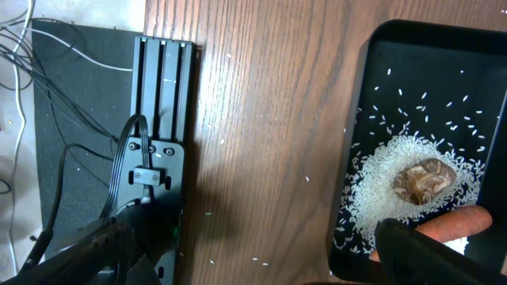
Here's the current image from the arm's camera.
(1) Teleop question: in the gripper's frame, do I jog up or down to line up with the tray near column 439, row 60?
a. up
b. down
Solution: a.
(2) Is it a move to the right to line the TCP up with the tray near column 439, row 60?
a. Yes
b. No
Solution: a.
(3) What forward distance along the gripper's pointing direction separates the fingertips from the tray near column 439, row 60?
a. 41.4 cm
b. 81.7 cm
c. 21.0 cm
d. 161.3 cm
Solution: c.
